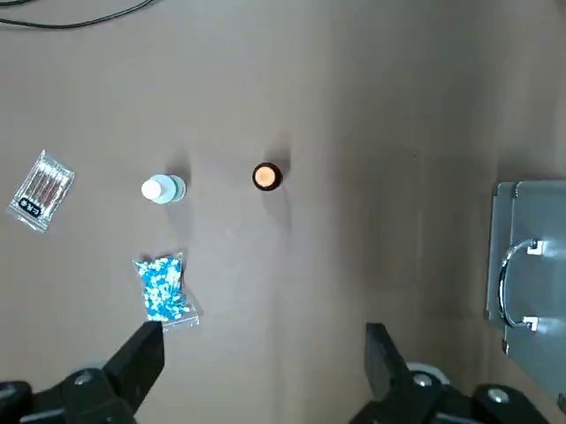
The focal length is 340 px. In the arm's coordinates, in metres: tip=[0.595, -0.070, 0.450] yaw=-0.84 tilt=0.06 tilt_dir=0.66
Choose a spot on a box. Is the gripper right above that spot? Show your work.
Box: at (531, 265)
Going straight down, the gripper lands at: (283, 227)
Error right in the image ≈ 0.318 m
Error up in the image ≈ -0.032 m
Image right, in the arm's axes = (cos(yaw), sin(yaw)) = (cos(-0.84), sin(-0.84)) = (0.667, -0.745)
Image up, in the arm's axes = (-sin(yaw), cos(yaw)) = (0.745, 0.667)
Move = error right × image right + error up × image up = 0.318 × (0.667, -0.745) + (-0.032) × (0.745, 0.667) = (0.188, -0.258) m
Goal = tip + move = (0.595, -0.070) + (0.188, -0.258) = (0.783, -0.328) m
Distance to move = √(0.188² + (-0.258)²) = 0.319 m
Lined up (within 0.02 m)? 0.319 ≥ 0.02, so no
